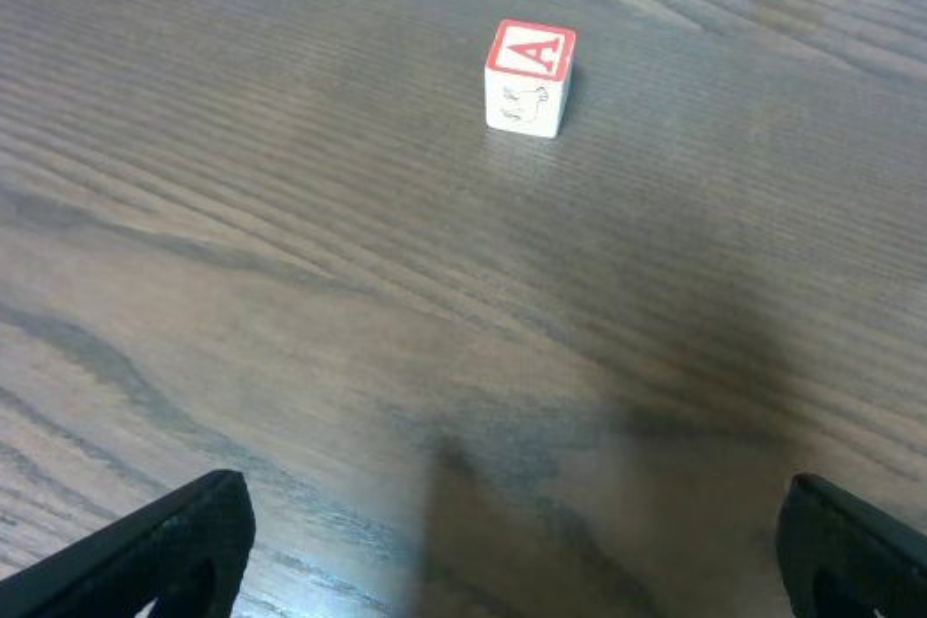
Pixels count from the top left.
The alignment correction needed for the red-outlined block in the gripper's frame is one centimetre right and six centimetres up.
Ignoring sideways offset, the red-outlined block is ahead of the fingertips along the tool axis by seventeen centimetres.
